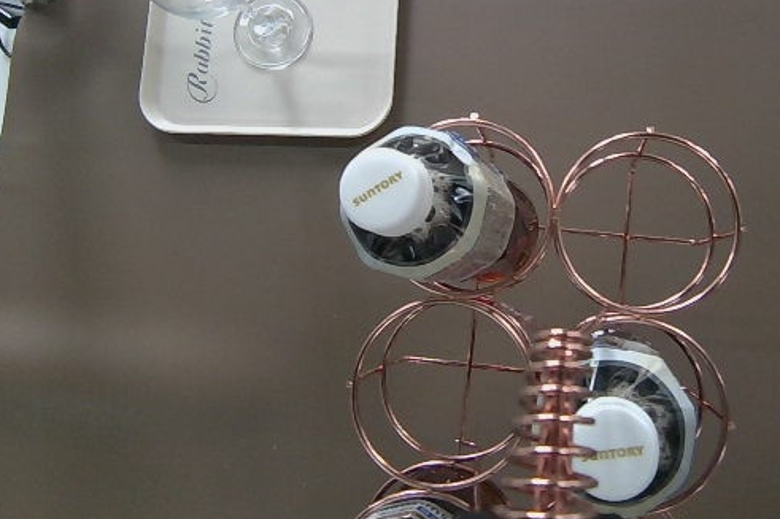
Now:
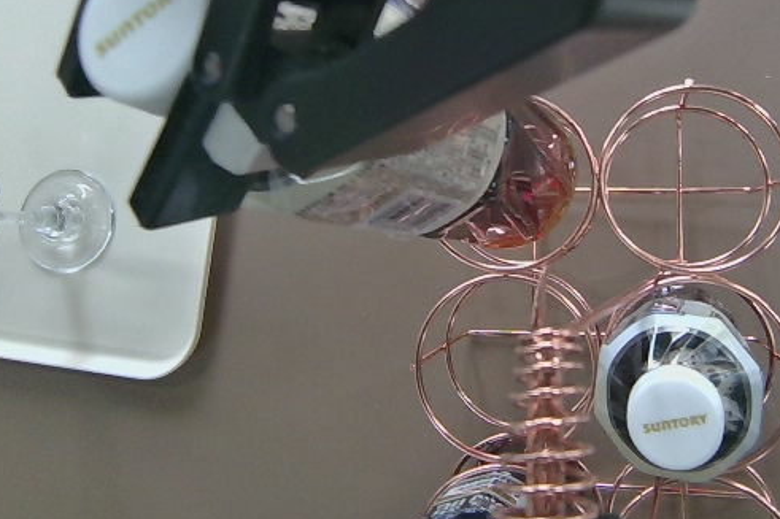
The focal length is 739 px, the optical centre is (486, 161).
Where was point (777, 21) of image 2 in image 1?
out of view
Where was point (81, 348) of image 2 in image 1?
[295, 124]
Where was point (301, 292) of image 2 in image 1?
[468, 66]
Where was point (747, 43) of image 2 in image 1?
out of view
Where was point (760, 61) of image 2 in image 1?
out of view
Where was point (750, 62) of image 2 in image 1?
out of view
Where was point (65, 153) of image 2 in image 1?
out of view
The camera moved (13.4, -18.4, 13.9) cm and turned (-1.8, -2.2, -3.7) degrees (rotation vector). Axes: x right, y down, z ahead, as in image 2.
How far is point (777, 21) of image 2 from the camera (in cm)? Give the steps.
In image 1: out of view, so can't triangulate
Depth ≈ 46.2 cm
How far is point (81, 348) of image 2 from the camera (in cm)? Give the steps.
In image 1: (295, 124)
Lens distortion: small
Corrected for the turn = (295, 124) rotated by (1.8, 2.2, 3.7) degrees = (328, 90)
Parallax in y = 90 − 348 = -258 px
Pixels from centre = 90 − 161 = -71 px
Depth = (focal length × move down − pixels from centre × move ahead) / parallax = (739 × (-18.4) − (-71) × 13.9) / (-258) = (-13597.6 − (-986.9)) / (-258) = -12610.7 / (-258) = 48.9 cm
